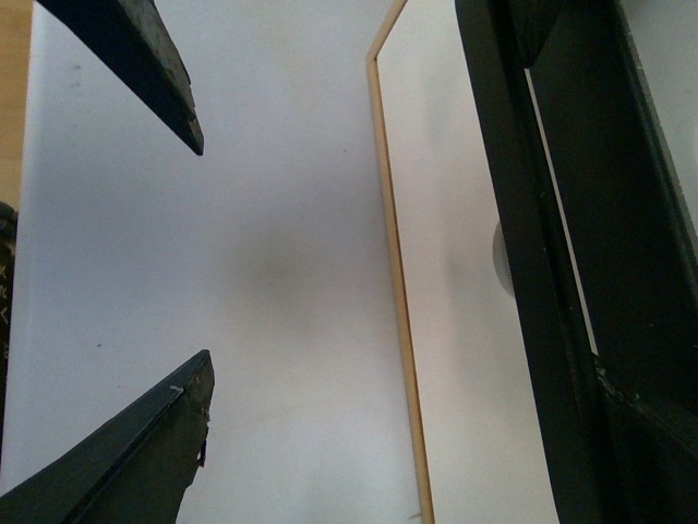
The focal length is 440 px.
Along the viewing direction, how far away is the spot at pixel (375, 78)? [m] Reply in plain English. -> I'd say 0.289 m.
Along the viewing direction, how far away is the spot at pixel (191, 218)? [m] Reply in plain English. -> I'd say 0.235 m.
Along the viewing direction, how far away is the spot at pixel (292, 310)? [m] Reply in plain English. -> I'd say 0.240 m.
